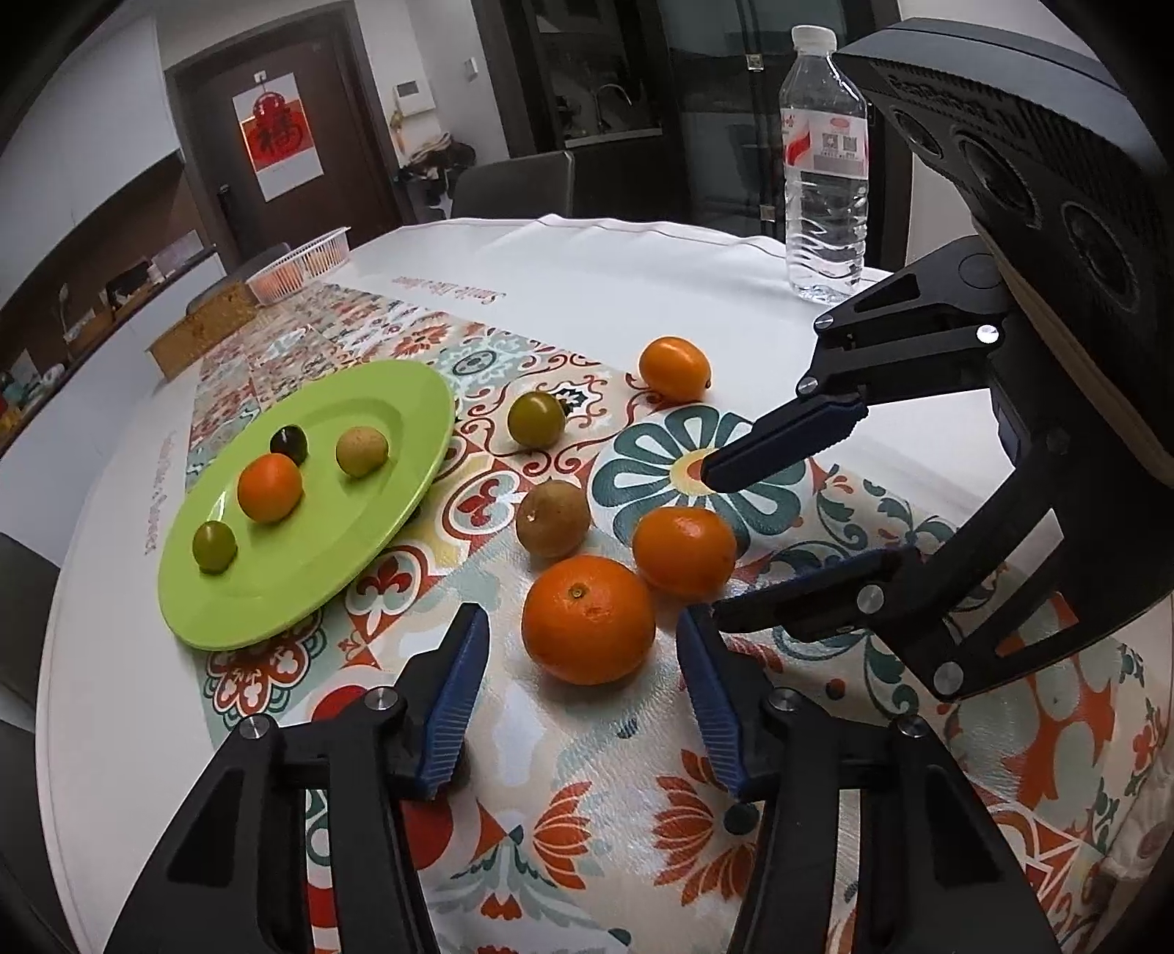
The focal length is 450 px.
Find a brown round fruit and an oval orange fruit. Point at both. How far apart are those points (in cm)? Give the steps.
Brown round fruit: pixel (552, 518), depth ≈ 15.8 cm
Oval orange fruit: pixel (673, 369), depth ≈ 21.2 cm
Difference across the image ≈ 8.9 cm
Depth difference = 21.2 - 15.8 = 5.4 cm
Straight-line distance = √(difference across the image² + depth difference²) = √(8.9² + 5.4²) = 10.4 cm
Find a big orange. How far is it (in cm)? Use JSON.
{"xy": [589, 621], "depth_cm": 11.9}
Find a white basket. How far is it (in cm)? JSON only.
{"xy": [301, 265], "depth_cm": 71.9}
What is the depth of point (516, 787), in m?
0.12
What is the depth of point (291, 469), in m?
0.21
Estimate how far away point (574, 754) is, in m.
0.12
